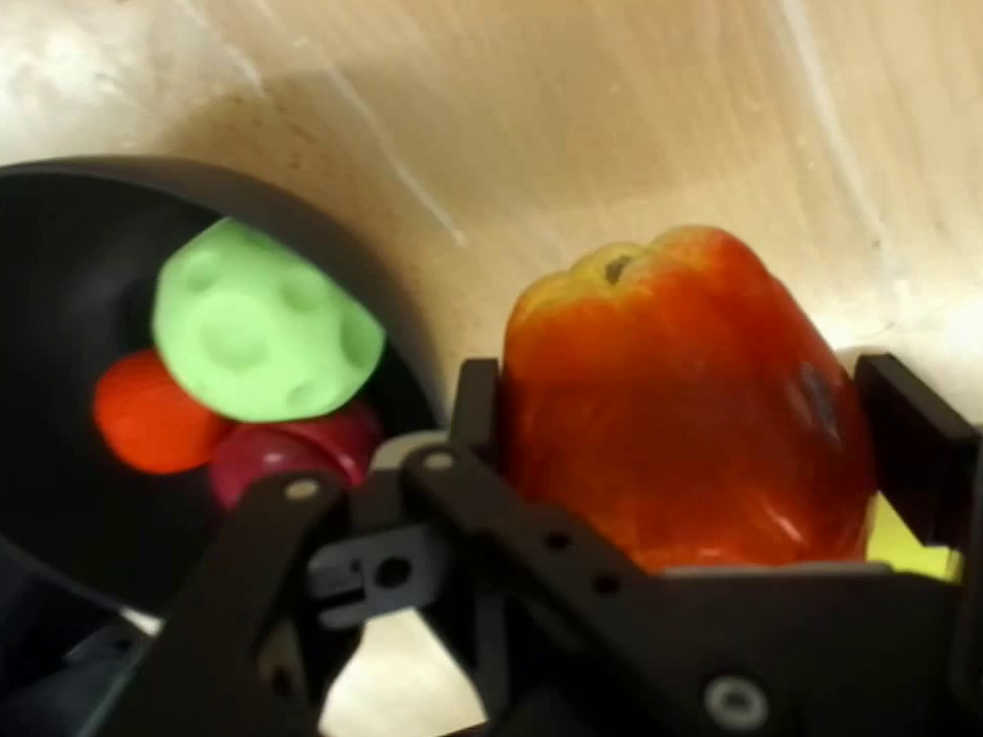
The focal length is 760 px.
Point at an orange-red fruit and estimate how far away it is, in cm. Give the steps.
Location: (152, 412)
Opposite edges: (103, 373), (202, 465)
Size in pixels = sqrt((202 - 103)^2 + (465 - 373)^2) = 135 px
Actual size ≈ 4.4 cm
Depth = focal length * actual size / size in pixels = 760 * 4.4 / 135 = 24.8 cm
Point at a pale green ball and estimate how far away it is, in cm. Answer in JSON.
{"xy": [257, 328], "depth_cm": 20.7}
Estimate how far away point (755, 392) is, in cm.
13.1
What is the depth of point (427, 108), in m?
0.238
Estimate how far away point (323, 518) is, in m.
0.103
